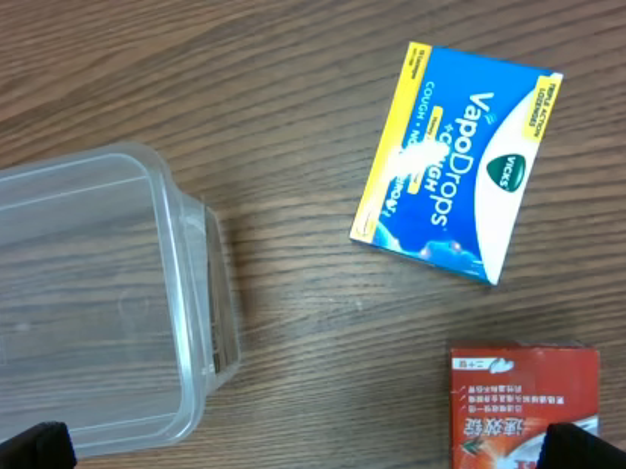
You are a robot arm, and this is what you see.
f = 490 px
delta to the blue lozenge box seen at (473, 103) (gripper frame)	Right: 9.0 cm, then up: 4.4 cm, then forward: 19.9 cm.
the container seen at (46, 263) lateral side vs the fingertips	Left.
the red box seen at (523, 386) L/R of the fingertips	Right.
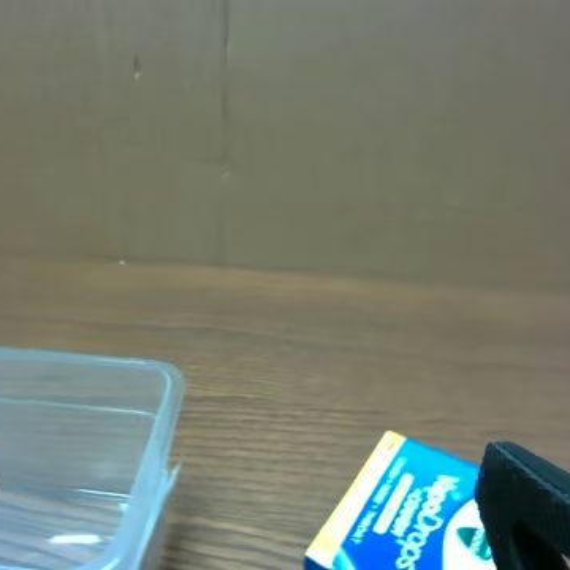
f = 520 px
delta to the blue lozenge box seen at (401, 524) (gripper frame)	Right: 9.2 cm, then down: 15.8 cm, then forward: 12.2 cm.
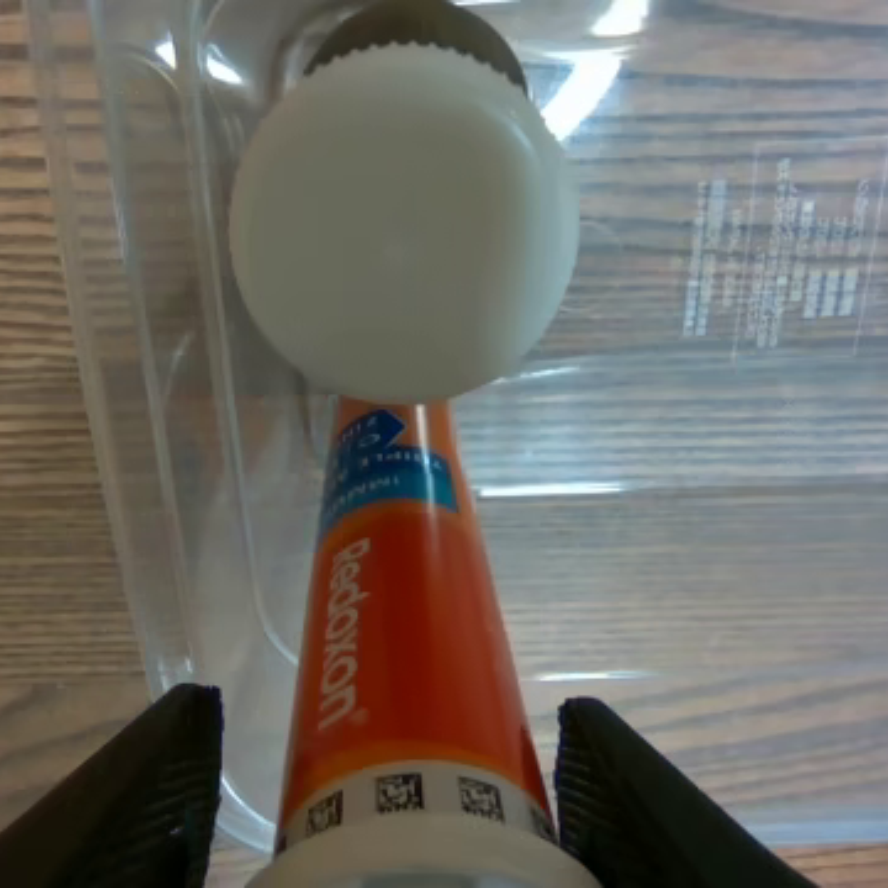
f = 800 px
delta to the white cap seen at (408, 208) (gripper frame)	Right: 0.3 cm, then up: 6.2 cm, then back: 0.8 cm.
